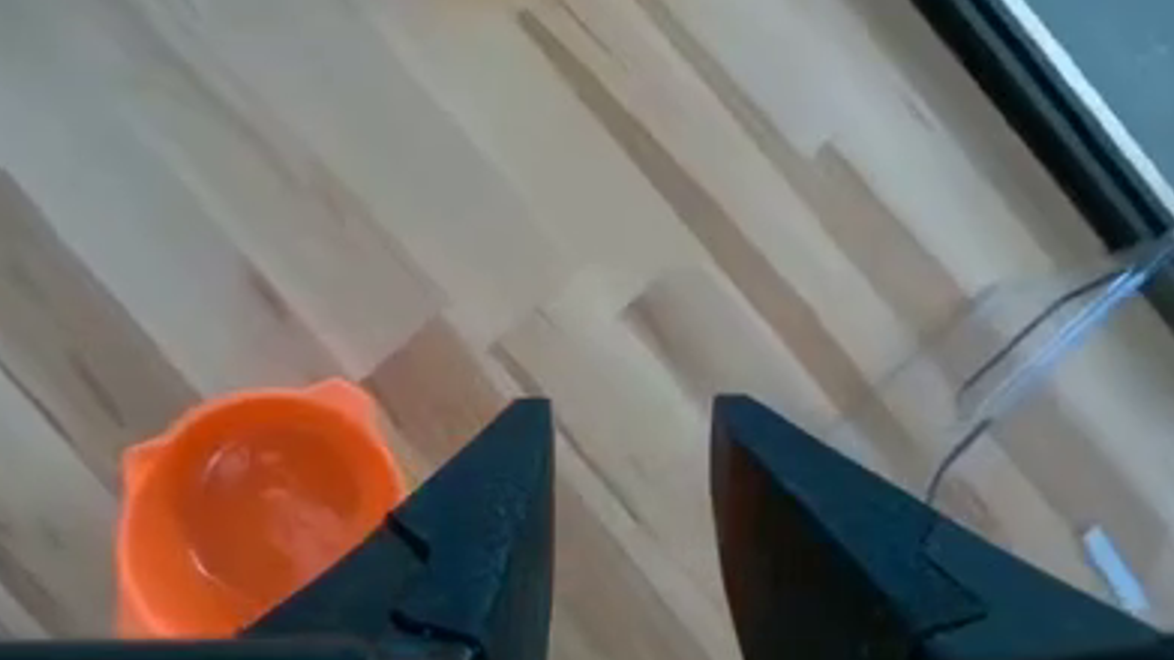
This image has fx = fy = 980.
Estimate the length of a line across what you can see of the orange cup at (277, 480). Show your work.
Actual span ≈ 8.8 cm
Endpoints: (117, 585), (373, 418)
Span in the image = √((373 - 117)² + (585 - 418)²) = 306 px
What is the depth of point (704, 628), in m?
0.374
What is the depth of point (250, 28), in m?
0.360
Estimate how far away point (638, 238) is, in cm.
38.2
